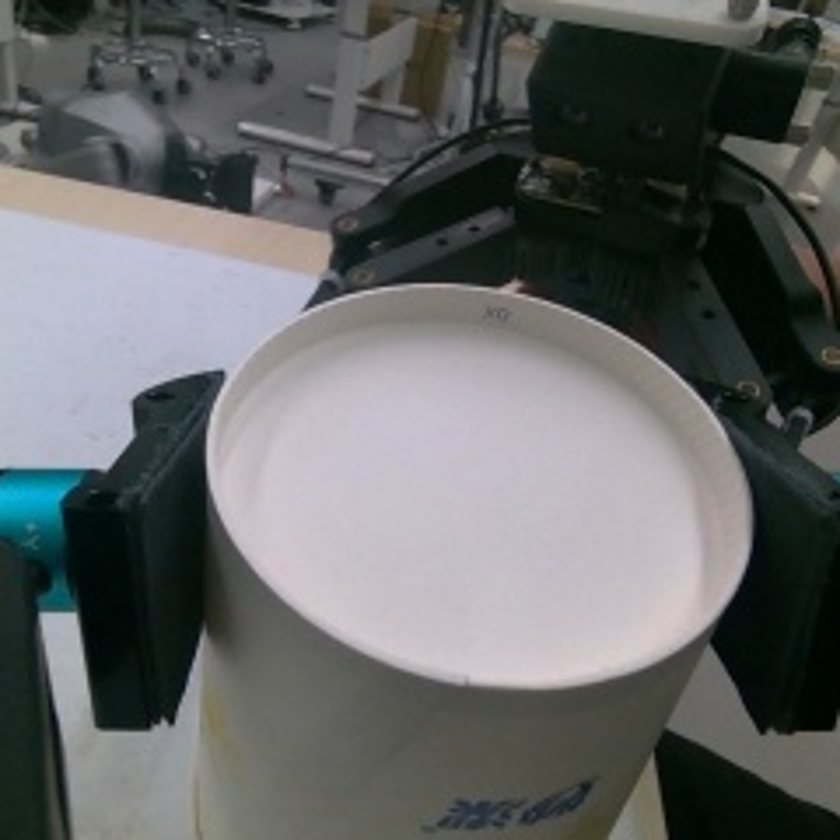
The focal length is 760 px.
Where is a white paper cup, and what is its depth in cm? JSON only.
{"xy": [481, 509], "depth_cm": 8.5}
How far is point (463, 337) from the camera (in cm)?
10.4
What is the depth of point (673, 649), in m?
0.071
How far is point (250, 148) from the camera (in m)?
2.571
